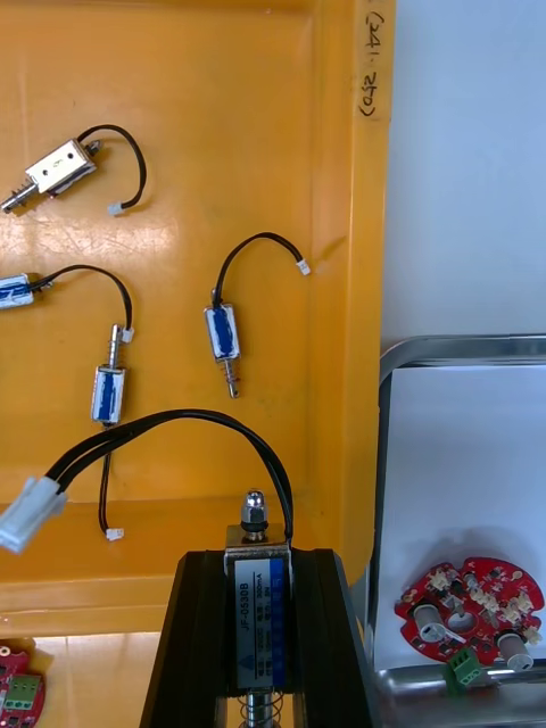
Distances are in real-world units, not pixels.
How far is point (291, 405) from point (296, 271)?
7.8 centimetres

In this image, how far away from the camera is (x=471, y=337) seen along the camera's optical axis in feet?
0.771

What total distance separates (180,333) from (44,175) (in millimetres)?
104

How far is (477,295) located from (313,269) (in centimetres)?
10.1

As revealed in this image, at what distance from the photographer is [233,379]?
25.1 cm

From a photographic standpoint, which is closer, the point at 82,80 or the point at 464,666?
the point at 82,80

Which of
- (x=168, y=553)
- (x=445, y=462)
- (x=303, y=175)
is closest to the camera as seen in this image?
(x=168, y=553)

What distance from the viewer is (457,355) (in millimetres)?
234

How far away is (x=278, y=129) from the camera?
237mm

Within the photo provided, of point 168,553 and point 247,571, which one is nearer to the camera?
point 247,571

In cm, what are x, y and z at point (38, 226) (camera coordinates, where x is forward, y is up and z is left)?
(23.7, 6.7, 12.0)

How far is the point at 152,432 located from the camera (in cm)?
26.1

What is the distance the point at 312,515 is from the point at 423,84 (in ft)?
0.806

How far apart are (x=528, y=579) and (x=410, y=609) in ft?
0.249

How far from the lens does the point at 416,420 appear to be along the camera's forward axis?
270mm

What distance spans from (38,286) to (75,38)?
0.127m

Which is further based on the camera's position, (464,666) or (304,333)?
(464,666)

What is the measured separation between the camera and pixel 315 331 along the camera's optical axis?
246mm

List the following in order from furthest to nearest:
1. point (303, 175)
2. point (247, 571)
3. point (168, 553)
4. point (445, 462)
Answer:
point (445, 462) → point (303, 175) → point (168, 553) → point (247, 571)

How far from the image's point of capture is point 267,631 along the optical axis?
0.090 meters

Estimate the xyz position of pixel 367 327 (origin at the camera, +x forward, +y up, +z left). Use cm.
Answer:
(19.3, 1.1, -4.5)

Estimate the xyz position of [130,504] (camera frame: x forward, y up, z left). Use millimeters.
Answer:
(263, -90, 78)

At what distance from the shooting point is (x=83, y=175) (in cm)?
23.3
